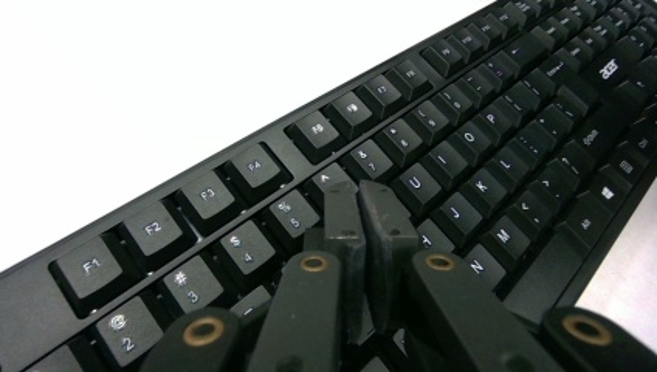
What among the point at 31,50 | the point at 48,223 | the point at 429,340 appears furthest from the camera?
the point at 31,50

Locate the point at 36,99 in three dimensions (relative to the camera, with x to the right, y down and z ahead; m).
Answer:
(-0.121, -0.036, 0.138)

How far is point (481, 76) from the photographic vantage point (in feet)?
0.543

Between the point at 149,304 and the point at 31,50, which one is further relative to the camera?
the point at 31,50

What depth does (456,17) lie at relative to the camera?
22.1 centimetres

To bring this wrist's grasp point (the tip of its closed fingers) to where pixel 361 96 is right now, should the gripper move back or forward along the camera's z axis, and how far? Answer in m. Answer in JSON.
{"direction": "forward", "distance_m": 0.033}

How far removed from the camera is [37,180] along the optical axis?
12.4 centimetres

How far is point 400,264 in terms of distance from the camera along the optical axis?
7.5 centimetres

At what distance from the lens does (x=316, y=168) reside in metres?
0.127

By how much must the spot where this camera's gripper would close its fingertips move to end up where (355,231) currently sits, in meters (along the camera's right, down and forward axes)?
(-0.003, 0.003, -0.035)

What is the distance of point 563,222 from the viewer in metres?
0.140

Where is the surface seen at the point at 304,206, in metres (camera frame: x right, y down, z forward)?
(-0.008, 0.007, 0.116)

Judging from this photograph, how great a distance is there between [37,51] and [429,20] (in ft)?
0.691

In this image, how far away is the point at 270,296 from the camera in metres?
0.102

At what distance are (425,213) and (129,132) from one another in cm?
12.6

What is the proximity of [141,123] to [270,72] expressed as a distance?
65 millimetres

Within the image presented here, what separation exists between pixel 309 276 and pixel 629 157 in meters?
0.185

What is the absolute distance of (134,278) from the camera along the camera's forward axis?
0.323ft

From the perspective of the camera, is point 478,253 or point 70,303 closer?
point 70,303

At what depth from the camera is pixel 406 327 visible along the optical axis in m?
0.075

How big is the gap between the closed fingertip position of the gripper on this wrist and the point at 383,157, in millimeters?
29

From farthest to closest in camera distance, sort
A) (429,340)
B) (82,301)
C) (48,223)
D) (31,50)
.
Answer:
1. (31,50)
2. (48,223)
3. (82,301)
4. (429,340)

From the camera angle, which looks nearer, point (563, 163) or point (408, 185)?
point (408, 185)

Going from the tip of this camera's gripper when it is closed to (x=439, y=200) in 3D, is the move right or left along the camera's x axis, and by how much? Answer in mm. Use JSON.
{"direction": "right", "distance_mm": 35}

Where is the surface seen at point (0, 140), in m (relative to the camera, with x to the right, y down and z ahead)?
(-0.125, -0.018, 0.128)

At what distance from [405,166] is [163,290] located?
0.319 feet
